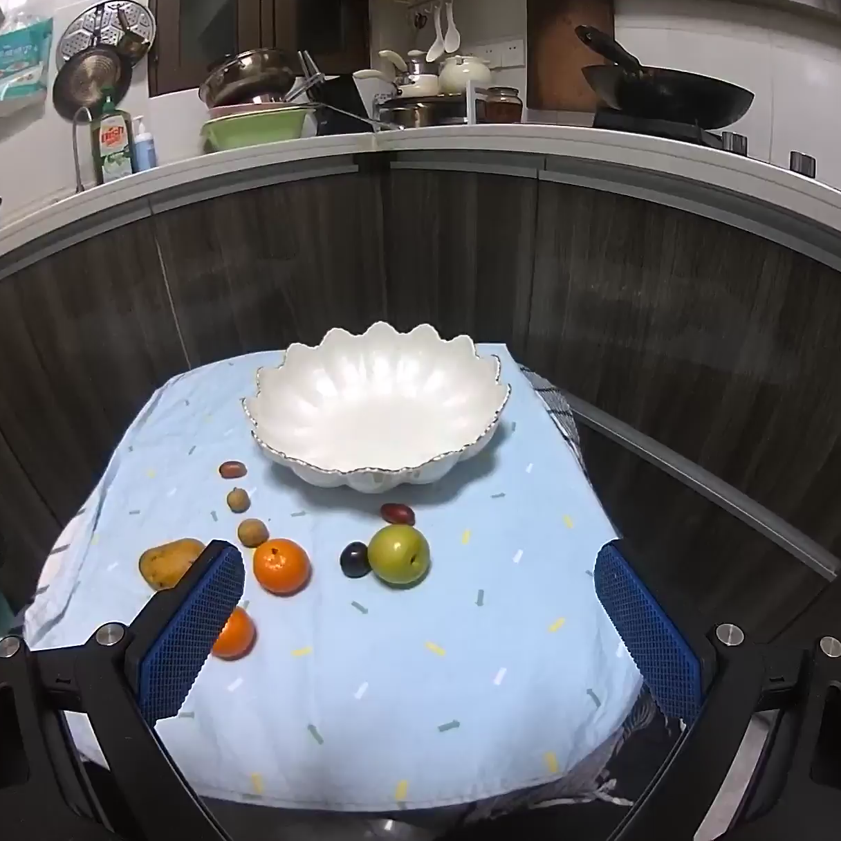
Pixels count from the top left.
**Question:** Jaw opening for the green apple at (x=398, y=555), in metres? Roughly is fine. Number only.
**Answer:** 0.05

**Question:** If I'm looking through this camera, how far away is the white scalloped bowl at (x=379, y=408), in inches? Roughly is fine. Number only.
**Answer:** 20

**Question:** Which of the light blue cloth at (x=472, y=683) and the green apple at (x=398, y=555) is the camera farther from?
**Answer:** green apple

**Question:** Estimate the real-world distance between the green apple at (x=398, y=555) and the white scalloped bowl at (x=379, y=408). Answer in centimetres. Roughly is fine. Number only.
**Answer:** 24

